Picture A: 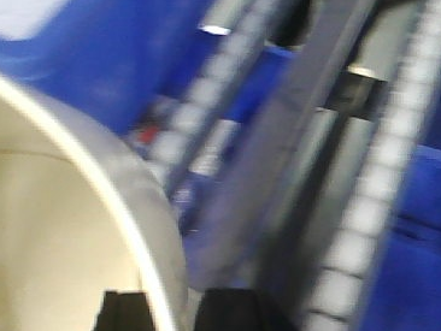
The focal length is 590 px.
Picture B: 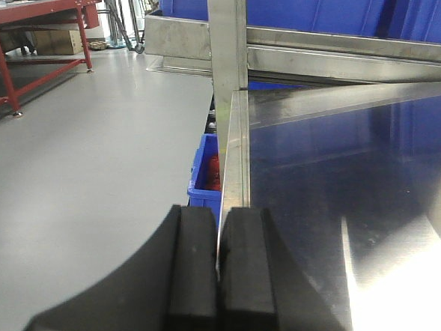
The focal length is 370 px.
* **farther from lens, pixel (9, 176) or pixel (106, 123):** Pixel (106, 123).
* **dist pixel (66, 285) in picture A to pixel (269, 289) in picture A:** 28 cm.
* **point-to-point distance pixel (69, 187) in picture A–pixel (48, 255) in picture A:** 2 cm.
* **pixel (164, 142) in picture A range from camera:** 53 cm.
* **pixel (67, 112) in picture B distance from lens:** 271 cm.
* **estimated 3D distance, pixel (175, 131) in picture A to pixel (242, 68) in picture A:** 12 cm.
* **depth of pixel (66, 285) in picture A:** 17 cm.
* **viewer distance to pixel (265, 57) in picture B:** 64 cm.
